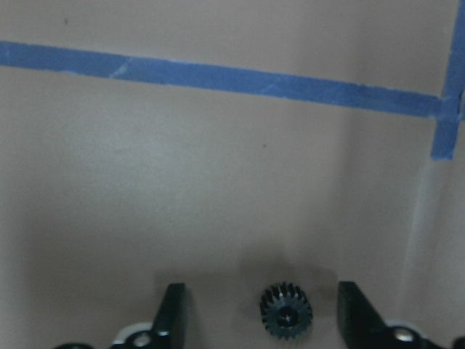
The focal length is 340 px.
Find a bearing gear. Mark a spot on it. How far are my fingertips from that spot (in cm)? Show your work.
Where the fingertips would meet: pixel (260, 296), depth ~ 16.0 cm
Bearing gear: pixel (285, 305), depth ~ 14.4 cm
Ahead = object depth - fingertip depth = 14.4 - 16.0 = -1.6 cm
Right of the fingertips ~ 0.9 cm
Down from the fingertips ~ -0.2 cm
Straight-line distance = sqrt(ahead**2 + right**2 + down**2) = sqrt((-1.6)**2 + 0.9**2 + (-0.2)**2) = 1.8 cm
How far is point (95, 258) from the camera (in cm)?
14.8
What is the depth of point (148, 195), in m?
0.144
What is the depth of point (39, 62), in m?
0.137
